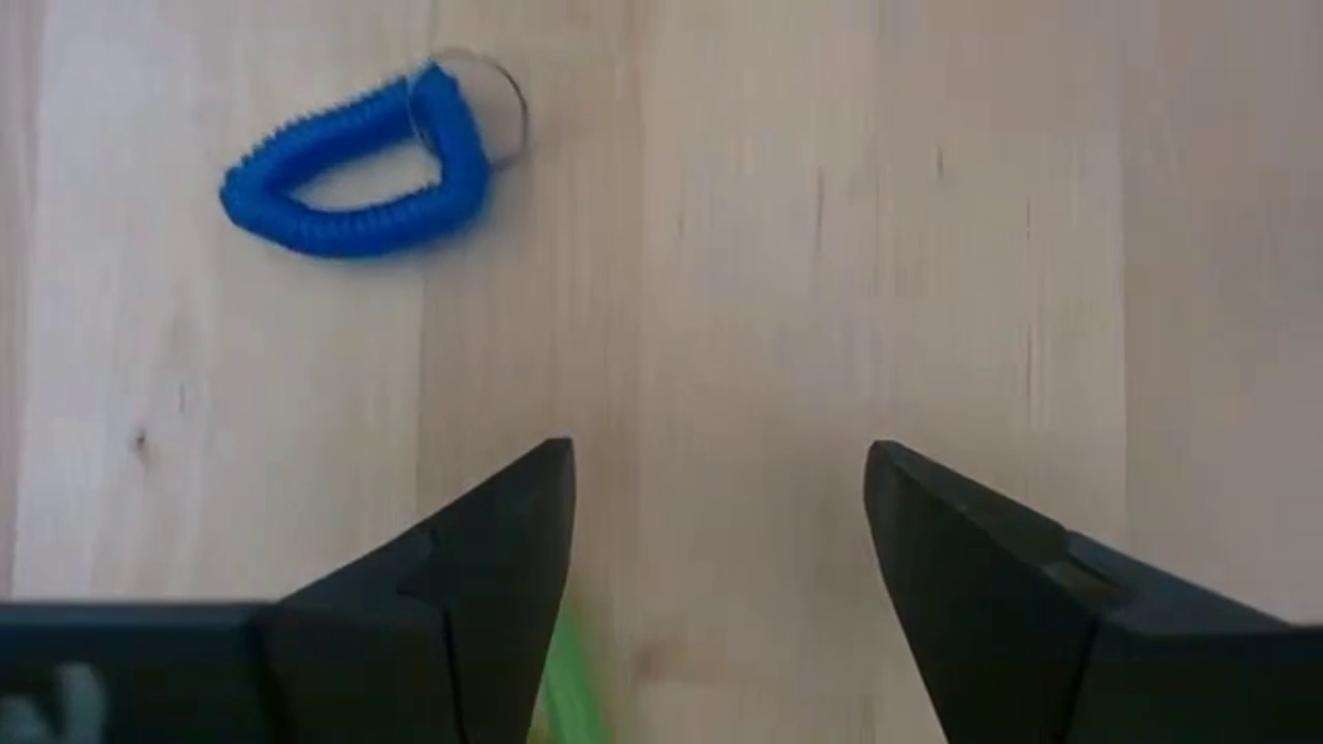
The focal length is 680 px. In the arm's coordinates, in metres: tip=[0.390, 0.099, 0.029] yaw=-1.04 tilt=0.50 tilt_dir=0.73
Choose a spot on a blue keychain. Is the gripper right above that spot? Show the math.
Blue keychain: at (416, 106)
Spot straight below the gripper: (727, 482)
Offset right in the image ~ -0.063 m
Offset up in the image ~ 0.075 m
Image right, in the arm's axes = (cos(yaw), sin(yaw)) = (cos(-1.04), sin(-1.04)) = (0.506, -0.862)
Image up, in the arm's axes = (-sin(yaw), cos(yaw)) = (0.862, 0.506)
Move = offset right * image right + offset up * image up = -0.063 * (0.506, -0.862) + 0.075 * (0.862, 0.506) = (0.033, 0.092) m
Goal = tip + move = (0.390, 0.099) + (0.033, 0.092) = (0.423, 0.191) m
Distance to move = sqrt(0.033**2 + 0.092**2) = 0.098 m
Lined up (within 0.02 m)? 0.098 >= 0.02, so no
